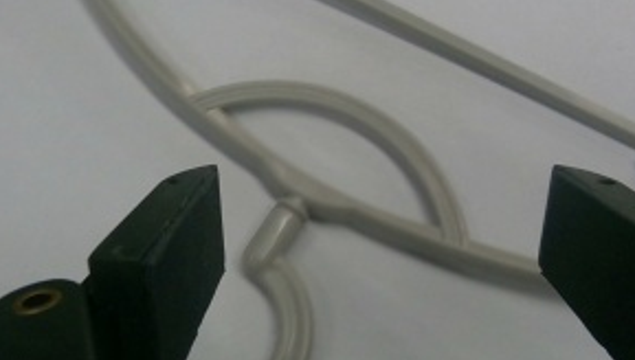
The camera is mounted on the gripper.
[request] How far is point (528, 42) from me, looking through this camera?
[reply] It's about 221 mm away.
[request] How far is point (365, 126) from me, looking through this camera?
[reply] It's about 198 mm away.
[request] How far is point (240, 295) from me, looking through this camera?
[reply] It's about 168 mm away.
